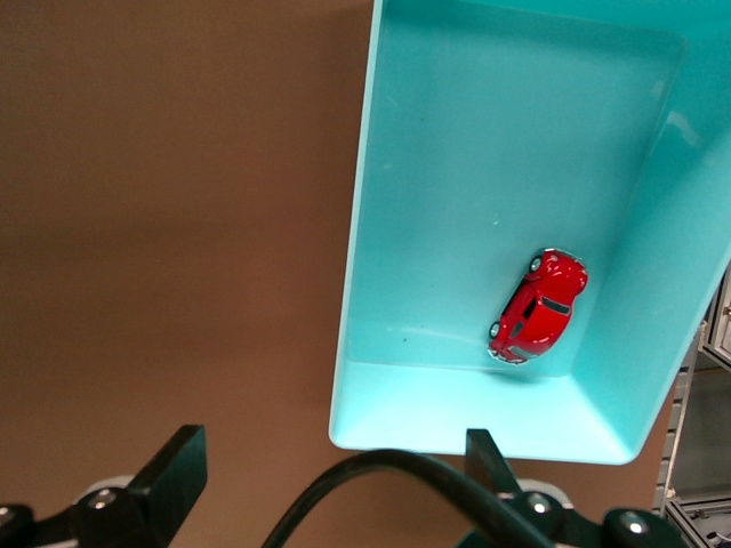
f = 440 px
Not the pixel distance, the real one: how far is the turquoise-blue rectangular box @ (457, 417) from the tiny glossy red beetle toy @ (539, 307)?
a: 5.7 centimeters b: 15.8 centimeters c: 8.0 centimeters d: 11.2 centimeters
d
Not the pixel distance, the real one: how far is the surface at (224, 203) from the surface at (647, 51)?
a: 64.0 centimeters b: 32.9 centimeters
b
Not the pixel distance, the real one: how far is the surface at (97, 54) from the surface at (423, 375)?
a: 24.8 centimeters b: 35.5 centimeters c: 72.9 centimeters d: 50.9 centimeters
b
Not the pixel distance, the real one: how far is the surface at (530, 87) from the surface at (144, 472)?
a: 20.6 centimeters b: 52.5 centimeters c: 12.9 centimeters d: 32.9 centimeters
d
